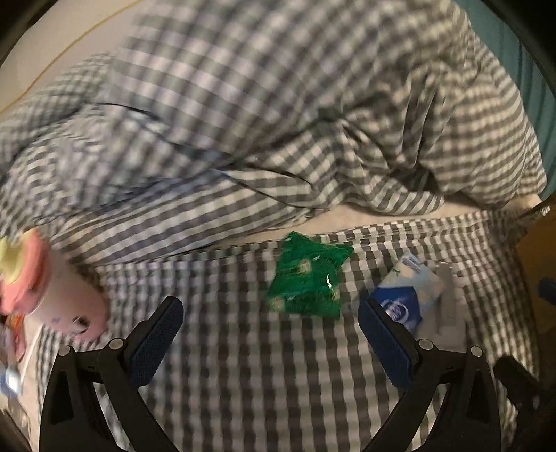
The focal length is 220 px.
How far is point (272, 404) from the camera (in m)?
0.134
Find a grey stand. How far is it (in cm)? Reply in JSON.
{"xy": [448, 306], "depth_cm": 14.0}
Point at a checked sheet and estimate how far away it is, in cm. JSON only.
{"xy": [243, 382], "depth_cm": 14.8}
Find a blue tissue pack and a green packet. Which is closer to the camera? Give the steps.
Blue tissue pack: pixel (408, 290), depth ≈ 14.7 cm
Green packet: pixel (307, 276), depth ≈ 18.5 cm
Compare the depths: 14.7 < 18.5
Answer: blue tissue pack
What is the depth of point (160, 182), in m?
0.191
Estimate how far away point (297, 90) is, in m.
0.124
